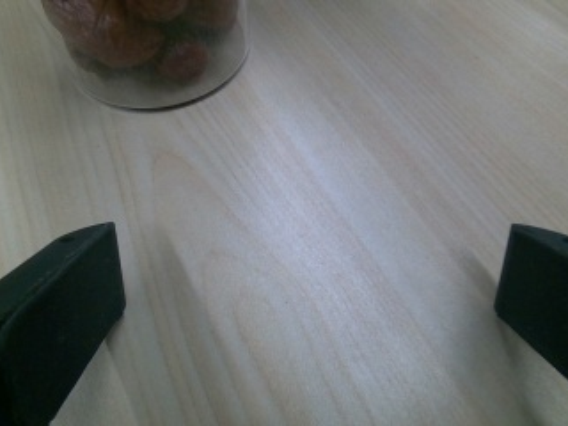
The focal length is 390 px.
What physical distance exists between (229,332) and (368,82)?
0.093 metres

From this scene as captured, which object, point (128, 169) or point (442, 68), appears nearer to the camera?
point (128, 169)

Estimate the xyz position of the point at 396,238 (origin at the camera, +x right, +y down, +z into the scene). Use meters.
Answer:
(0.030, 0.007, 0.105)

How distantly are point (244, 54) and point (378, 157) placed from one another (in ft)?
0.194

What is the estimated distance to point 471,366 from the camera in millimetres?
91

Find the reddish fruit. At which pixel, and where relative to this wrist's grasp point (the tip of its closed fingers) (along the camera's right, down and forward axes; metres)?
(146, 41), offset (-0.044, -0.054, -0.007)

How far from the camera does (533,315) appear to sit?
7.6 cm

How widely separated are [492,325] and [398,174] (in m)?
0.047

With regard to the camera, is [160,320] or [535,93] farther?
[535,93]

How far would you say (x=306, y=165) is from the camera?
0.116m

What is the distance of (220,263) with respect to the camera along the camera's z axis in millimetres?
101

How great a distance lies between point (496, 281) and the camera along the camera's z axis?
0.329ft

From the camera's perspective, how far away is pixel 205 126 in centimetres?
12.2

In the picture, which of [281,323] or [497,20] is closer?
[281,323]

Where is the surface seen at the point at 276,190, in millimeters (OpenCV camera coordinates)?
(-2, -6, 112)

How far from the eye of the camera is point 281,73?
0.133 metres

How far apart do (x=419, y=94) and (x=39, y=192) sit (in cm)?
12.2

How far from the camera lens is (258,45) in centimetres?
13.9
